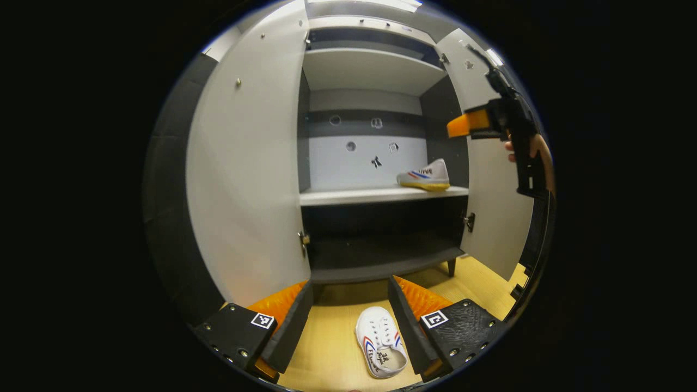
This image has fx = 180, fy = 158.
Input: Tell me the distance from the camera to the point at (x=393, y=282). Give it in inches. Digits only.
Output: 5.1
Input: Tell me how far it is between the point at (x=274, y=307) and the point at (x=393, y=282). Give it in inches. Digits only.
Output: 3.9
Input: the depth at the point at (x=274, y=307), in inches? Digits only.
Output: 3.5
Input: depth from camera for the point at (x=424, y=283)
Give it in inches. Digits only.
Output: 18.6
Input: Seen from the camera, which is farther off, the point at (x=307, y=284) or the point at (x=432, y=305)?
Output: point at (x=307, y=284)
